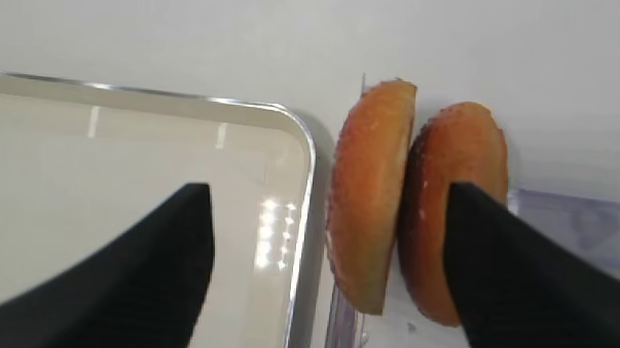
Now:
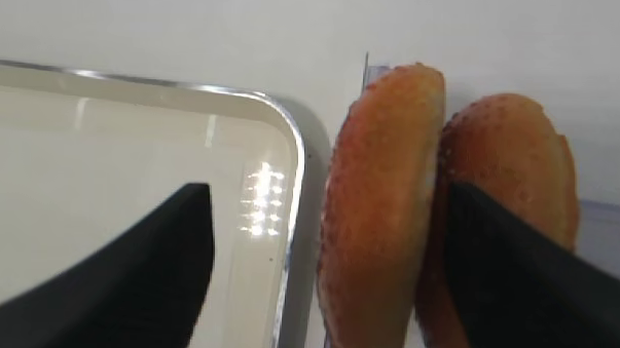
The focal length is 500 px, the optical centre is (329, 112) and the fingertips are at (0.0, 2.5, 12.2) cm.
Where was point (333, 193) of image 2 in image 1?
[336, 168]
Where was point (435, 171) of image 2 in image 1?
[407, 149]
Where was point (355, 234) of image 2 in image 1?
[352, 192]
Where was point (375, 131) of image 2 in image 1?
[366, 123]
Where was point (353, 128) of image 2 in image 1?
[351, 123]
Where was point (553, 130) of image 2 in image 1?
[495, 125]
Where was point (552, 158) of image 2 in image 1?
[491, 143]
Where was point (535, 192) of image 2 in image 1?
[478, 165]
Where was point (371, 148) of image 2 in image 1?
[363, 134]
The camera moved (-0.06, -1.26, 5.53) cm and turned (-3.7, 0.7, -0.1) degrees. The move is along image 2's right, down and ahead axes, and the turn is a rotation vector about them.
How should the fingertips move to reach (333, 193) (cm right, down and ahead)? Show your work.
Same point in image 1: (336, 168)
Lens distortion: small
Without the rotation = (336, 168) rotated by (3.7, -0.7, 0.1) degrees = (330, 135)
Parallax in y = 135 - 193 = -58 px
Pixels from centre = 135 - 112 = 23 px
Depth = (focal length * move down - pixels from centre * move ahead) / parallax = (500 * (-1.26) - 23 * 5.53) / (-58) = (-630 - 127.19) / (-58) = -757.19 / (-58) = 13.1 cm
Right of the camera = (x - centre x) * depth / focal length = (333 - 329) * 13.1 / 500 = 0.1 cm
Down from the camera = (y - centre y) * depth / focal length = (193 - 112) * 13.1 / 500 = 2.1 cm
Offset = (right, down, depth) - fingertips = (0.1, 2.1, 13.1) - (0.0, 2.5, 12.2) = (0.1, -0.4, 0.9) cm
Between the fingers? maybe
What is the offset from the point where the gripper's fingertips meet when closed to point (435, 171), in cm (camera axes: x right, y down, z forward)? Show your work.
Same point in image 1: (407, 149)
Lens distortion: small
Without the rotation = (407, 149) rotated by (3.7, -0.7, 0.1) degrees = (401, 117)
Parallax in y = 117 - 171 = -54 px
Pixels from centre = 117 - 112 = 5 px
Depth = (focal length * move down - pixels from centre * move ahead) / parallax = (500 * (-1.26) - 5 * 5.53) / (-54) = (-630 - 27.65) / (-54) = -657.65 / (-54) = 12.2 cm
Right of the camera = (x - centre x) * depth / focal length = (435 - 329) * 12.2 / 500 = 2.6 cm
Down from the camera = (y - centre y) * depth / focal length = (171 - 112) * 12.2 / 500 = 1.4 cm
Offset = (right, down, depth) - fingertips = (2.6, 1.4, 12.2) - (0.0, 2.5, 12.2) = (2.6, -1.1, 0.0) cm
Between the fingers? maybe
